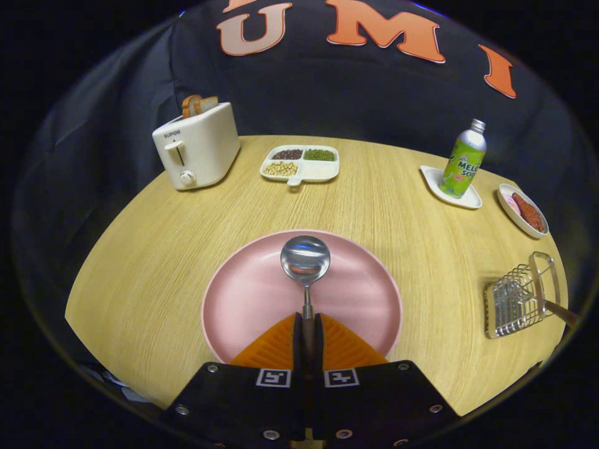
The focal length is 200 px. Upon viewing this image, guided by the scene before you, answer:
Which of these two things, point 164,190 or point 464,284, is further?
point 164,190

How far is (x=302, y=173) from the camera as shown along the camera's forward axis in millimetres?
395

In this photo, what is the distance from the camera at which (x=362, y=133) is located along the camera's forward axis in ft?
2.028

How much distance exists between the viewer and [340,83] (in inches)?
19.03

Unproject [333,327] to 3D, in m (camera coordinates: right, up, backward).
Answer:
(0.021, -0.075, -0.113)

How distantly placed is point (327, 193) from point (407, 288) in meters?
0.230

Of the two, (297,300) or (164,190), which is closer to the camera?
(297,300)

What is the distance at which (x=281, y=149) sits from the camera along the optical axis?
0.490m

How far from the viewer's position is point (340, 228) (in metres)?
0.300

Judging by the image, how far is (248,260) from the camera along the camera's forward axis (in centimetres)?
23.7

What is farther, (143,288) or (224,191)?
(224,191)

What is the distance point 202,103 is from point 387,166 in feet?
1.469

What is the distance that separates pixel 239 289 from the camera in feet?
0.710

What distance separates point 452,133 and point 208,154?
0.731 meters

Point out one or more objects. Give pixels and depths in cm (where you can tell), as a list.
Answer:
- spoon (305, 260): 16.8 cm
- pink plate (241, 299): 20.8 cm
- wire holder (519, 299)
- wooden table (154, 262): 26.4 cm

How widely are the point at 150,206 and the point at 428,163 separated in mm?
719

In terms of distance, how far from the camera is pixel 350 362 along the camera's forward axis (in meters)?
0.074

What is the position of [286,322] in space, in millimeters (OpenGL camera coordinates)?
(-9, -75, -122)
